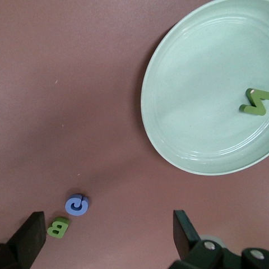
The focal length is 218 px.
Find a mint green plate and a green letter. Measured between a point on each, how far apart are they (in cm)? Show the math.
Mint green plate: pixel (207, 101), depth ≈ 26.3 cm
Green letter: pixel (255, 102), depth ≈ 26.1 cm
Difference across the image ≈ 5.9 cm
Depth difference = 26.3 − 26.1 = 0.2 cm
Straight-line distance = √(difference across the image² + depth difference²) = √(5.9² + 0.2²) = 5.9 cm
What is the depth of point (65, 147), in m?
0.28
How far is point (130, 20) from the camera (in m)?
0.23
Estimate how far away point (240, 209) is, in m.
0.34
